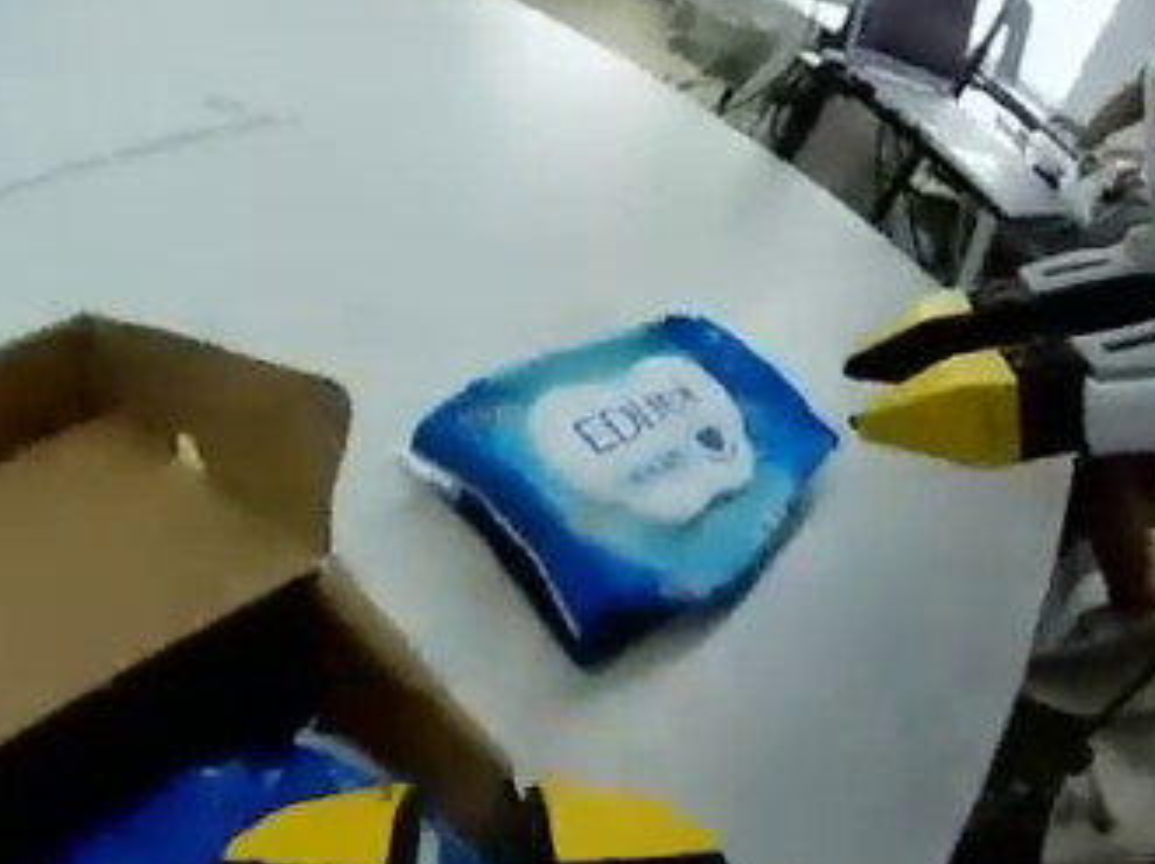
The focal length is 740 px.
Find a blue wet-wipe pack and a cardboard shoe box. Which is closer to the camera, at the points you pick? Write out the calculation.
Blue wet-wipe pack: pixel (631, 466), depth ≈ 27.6 cm
Cardboard shoe box: pixel (148, 578), depth ≈ 16.0 cm
Compare the depths: 16.0 < 27.6
Closer: cardboard shoe box
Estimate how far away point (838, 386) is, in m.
0.419
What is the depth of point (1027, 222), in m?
0.575
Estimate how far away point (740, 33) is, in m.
2.039
